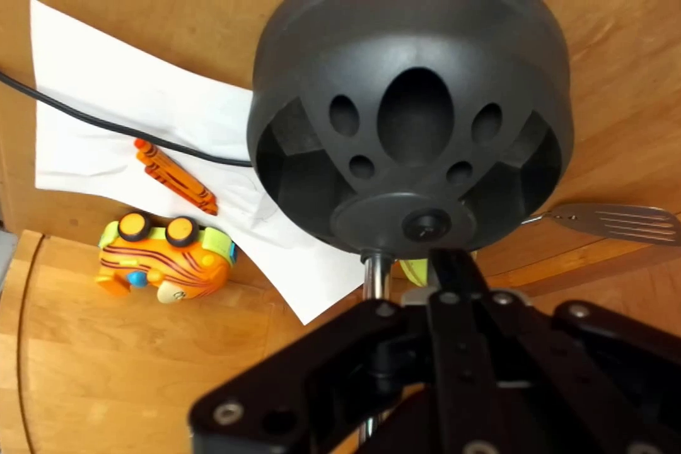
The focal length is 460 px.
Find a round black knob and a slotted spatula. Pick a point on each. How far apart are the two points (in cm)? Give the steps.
Round black knob: pixel (427, 225), depth: about 20.6 cm
Slotted spatula: pixel (619, 224), depth: about 35.0 cm
Offset in the image plane: about 16.5 cm
Depth offset = 35.0 - 20.6 = 14.4 cm
Straight-line distance = sqrt(offset in the image plane^2 + depth offset^2) = sqrt(16.5^2 + 14.4^2) = 21.9 cm
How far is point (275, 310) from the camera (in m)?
0.618
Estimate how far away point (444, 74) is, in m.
0.171
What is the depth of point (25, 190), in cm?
41.2
